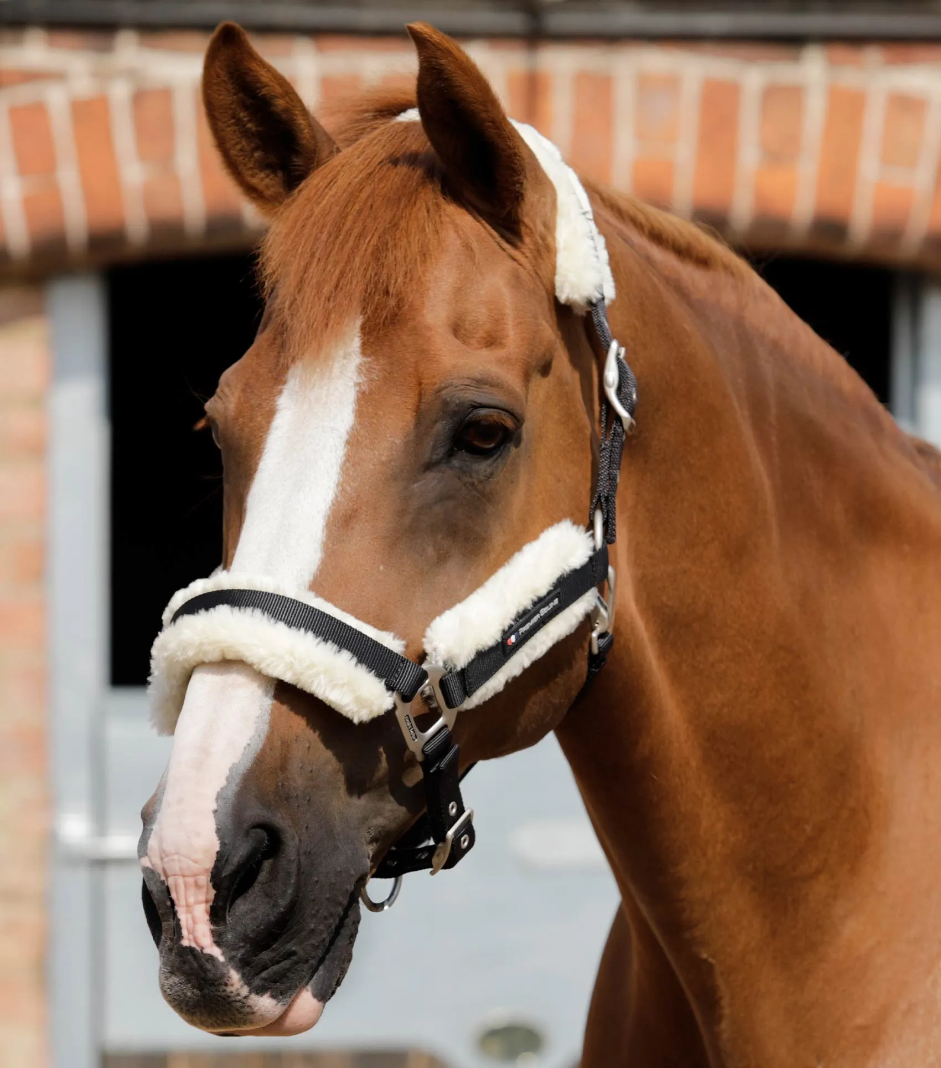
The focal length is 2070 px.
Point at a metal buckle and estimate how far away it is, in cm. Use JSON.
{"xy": [614, 385], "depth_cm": 146.7}
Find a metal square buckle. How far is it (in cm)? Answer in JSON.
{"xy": [432, 704], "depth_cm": 138.4}
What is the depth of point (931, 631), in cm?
162.2
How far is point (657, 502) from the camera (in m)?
1.524
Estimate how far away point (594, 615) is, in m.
1.461
